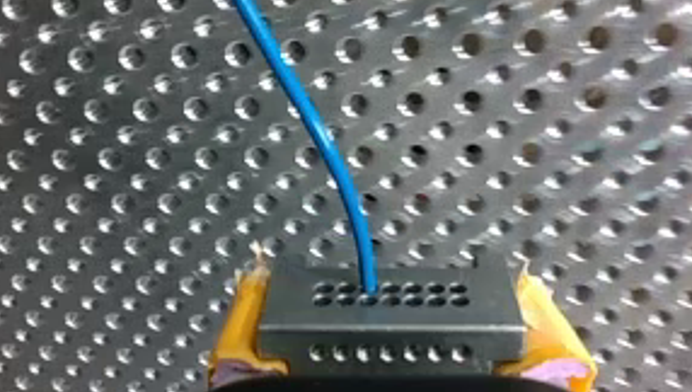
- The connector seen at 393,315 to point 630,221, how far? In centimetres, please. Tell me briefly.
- ~17.3 cm
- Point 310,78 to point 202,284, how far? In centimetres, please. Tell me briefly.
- ~10.9 cm
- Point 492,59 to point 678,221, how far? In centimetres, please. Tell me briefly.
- ~9.0 cm
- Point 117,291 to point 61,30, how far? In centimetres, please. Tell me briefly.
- ~11.6 cm
